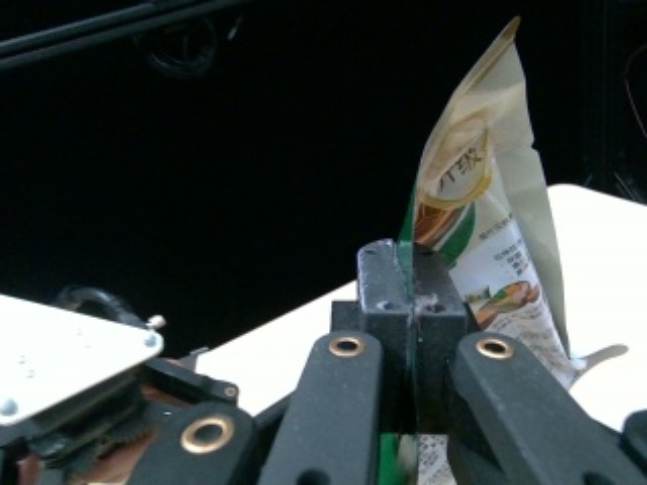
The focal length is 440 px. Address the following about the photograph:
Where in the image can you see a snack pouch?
[488,229]

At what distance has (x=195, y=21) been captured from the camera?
2.707ft

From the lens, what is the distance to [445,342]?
0.255 feet

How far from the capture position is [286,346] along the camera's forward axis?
0.435 meters

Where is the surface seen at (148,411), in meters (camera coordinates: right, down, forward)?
(-0.092, 0.090, 0.238)

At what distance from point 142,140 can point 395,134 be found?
1.801 feet

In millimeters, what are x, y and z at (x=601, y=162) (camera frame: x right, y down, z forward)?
(822, -236, 1243)

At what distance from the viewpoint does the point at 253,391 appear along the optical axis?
1.300 feet

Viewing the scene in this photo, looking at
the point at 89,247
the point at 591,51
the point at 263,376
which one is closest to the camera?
the point at 263,376

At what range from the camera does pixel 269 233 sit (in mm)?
1015

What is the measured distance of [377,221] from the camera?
43.49 inches

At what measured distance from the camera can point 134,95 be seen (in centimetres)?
83.3

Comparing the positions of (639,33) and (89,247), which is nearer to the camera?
(89,247)

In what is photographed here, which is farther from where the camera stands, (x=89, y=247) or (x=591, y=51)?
(x=591, y=51)

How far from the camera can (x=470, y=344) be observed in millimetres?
71

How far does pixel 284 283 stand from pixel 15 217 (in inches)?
21.42

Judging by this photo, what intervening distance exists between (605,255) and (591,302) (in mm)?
74

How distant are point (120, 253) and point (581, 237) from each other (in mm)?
824
